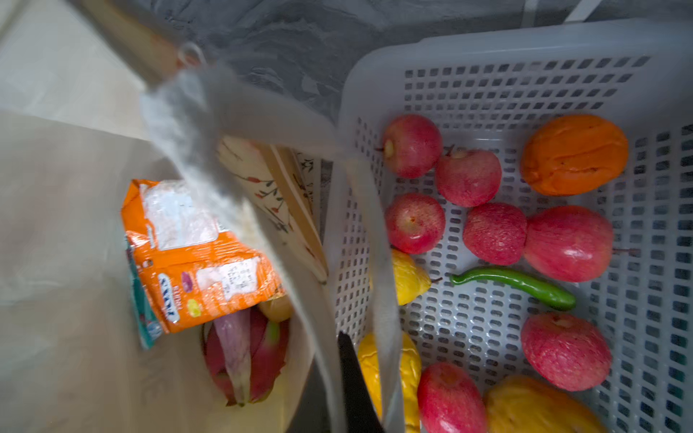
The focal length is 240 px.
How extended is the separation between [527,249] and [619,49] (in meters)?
0.146

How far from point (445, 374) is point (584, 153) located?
0.215 meters

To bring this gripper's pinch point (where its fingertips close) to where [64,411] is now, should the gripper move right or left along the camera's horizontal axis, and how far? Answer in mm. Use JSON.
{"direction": "left", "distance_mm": 189}

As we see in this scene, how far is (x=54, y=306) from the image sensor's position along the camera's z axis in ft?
0.603

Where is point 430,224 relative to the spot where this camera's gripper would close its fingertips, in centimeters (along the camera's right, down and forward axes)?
(9.2, -3.8, 13.4)

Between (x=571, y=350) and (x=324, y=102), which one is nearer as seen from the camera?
(x=571, y=350)

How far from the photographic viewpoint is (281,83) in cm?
35.9

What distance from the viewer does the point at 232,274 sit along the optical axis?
0.666 feet

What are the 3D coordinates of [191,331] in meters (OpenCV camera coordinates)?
(-0.154, 0.122, 0.263)

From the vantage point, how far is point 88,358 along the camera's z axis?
0.192m

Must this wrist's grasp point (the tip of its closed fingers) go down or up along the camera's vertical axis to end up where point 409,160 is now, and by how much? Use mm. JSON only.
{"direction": "up", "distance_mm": 96}

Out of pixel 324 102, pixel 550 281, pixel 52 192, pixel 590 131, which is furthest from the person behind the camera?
pixel 324 102

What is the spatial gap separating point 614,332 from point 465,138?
8.00 inches

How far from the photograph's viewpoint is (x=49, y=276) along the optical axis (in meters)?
0.184

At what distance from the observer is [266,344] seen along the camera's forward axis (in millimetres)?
250

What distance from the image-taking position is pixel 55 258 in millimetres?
185

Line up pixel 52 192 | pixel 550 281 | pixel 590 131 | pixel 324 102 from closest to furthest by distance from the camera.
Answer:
pixel 52 192 < pixel 590 131 < pixel 550 281 < pixel 324 102

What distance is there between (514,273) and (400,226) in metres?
0.120

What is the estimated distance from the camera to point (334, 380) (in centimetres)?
6.8

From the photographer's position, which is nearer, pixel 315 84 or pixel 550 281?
pixel 550 281

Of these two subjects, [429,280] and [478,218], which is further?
[429,280]

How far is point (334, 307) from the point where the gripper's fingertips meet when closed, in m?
0.122

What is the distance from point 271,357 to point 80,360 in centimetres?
15.0

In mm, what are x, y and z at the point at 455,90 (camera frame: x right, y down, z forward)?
(111, -102, 220)

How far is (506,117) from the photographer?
0.776 ft

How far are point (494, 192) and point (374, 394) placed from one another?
208 millimetres

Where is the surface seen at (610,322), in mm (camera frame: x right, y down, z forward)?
(233, 88, 203)
